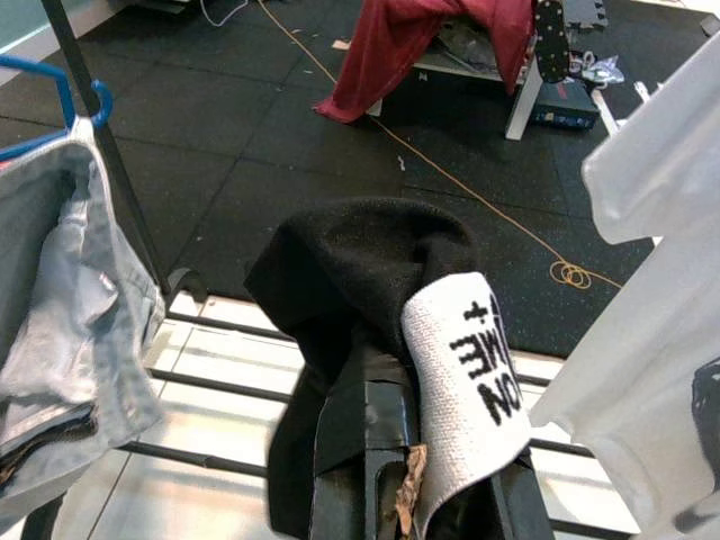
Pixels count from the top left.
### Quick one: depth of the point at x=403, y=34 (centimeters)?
107.9

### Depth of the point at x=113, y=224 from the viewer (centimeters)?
29.9

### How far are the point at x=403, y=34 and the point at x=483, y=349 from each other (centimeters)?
115.6

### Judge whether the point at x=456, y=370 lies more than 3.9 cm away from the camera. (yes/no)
Yes

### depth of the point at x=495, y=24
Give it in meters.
1.024

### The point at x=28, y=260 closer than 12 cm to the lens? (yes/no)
No

